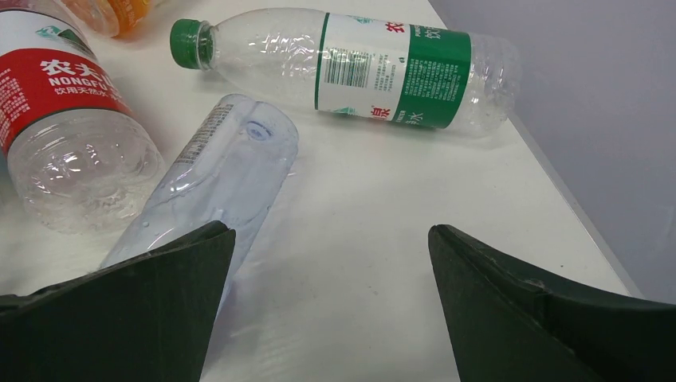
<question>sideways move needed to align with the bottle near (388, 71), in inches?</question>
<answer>right: 1.4 in</answer>
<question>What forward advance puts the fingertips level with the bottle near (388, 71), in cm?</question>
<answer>10.9 cm</answer>
